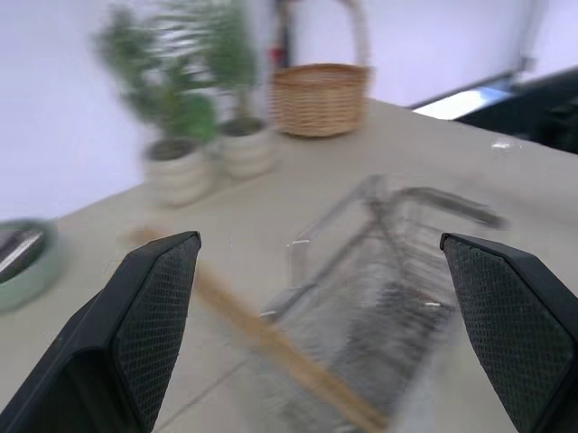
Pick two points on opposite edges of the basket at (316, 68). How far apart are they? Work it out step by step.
Real span ≈ 18.8 cm
Edge pixels: (282, 68), (368, 68)
Span in pixels = 368 - 282 = 86 px
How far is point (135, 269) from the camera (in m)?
0.072
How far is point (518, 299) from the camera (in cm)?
7.0
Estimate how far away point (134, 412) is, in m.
0.063
